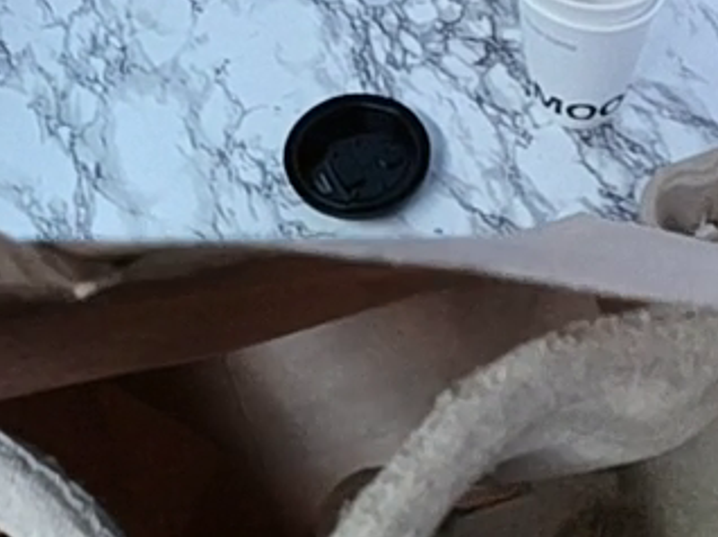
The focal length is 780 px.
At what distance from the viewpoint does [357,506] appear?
68mm

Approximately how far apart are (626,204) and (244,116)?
10.18 inches

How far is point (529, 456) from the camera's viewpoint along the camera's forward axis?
8.1 centimetres

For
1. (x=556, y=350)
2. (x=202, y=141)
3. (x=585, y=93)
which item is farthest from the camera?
(x=202, y=141)

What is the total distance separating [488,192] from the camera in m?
0.47

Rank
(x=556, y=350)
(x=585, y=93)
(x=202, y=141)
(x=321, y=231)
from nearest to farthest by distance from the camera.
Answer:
(x=556, y=350) < (x=585, y=93) < (x=321, y=231) < (x=202, y=141)

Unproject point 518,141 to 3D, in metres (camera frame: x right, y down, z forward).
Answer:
(0.102, -0.080, 0.487)

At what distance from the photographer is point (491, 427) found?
7.0 cm

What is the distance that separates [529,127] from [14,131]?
38.0 cm

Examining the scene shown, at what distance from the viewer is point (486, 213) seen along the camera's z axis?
0.47 metres

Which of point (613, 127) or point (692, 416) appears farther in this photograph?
point (613, 127)

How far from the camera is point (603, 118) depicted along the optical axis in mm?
474

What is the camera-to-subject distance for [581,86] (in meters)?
0.44

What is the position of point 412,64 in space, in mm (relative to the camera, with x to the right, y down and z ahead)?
(38, -139, 524)

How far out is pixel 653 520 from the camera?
11.8 centimetres

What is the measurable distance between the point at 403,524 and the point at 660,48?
1.686 feet

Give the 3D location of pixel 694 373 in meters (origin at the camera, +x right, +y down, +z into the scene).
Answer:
(0.038, 0.011, 0.082)

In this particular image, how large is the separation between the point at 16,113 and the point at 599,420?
1.911 feet

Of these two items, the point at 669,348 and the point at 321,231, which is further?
the point at 321,231

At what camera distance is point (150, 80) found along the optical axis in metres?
0.55

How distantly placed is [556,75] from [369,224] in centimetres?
14.3

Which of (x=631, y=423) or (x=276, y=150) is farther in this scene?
(x=276, y=150)
